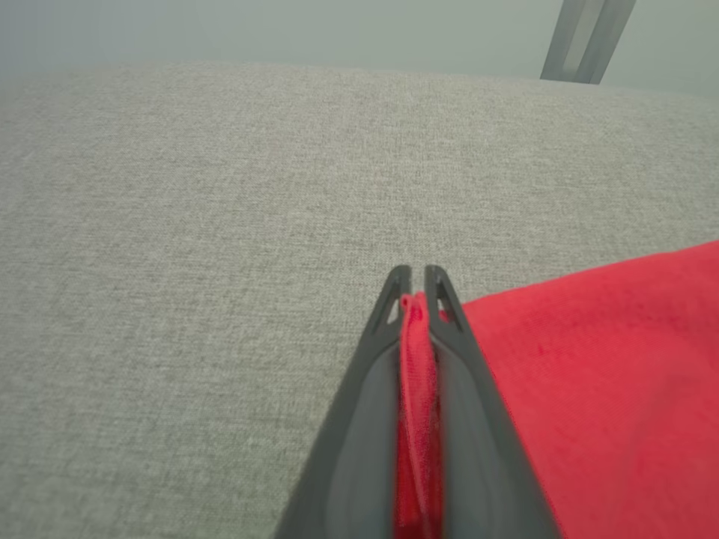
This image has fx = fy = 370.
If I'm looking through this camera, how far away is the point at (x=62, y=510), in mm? Approx. 103 millimetres
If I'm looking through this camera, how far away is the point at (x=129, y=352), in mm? Approx. 128 millimetres
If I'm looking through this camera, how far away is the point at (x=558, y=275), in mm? Approx. 133 millimetres
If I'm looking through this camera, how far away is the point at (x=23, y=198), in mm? Approx. 182 millimetres
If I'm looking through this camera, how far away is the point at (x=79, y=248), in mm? Approx. 158 millimetres
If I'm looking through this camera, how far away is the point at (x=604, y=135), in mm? Approx. 194 millimetres
